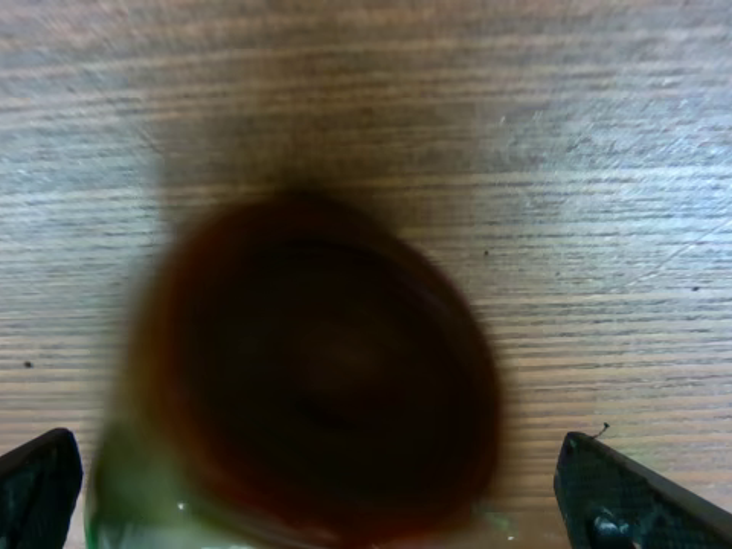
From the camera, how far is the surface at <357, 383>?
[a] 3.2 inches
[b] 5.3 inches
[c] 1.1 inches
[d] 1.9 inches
b
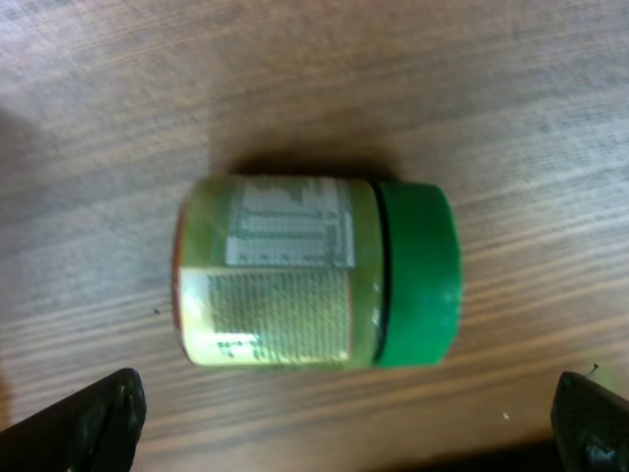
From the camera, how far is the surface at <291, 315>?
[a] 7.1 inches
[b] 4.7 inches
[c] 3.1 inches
b
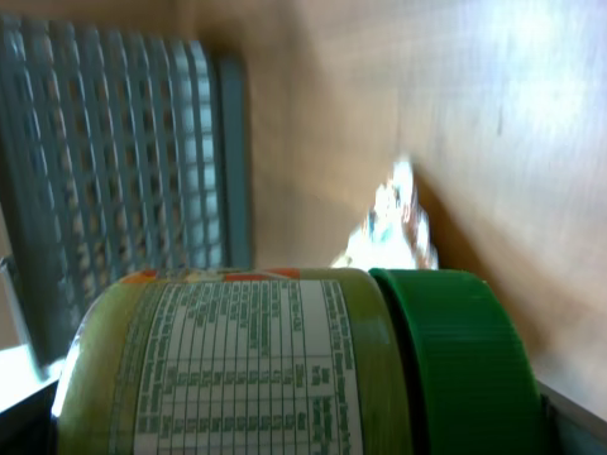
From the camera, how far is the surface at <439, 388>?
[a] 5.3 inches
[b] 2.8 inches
b
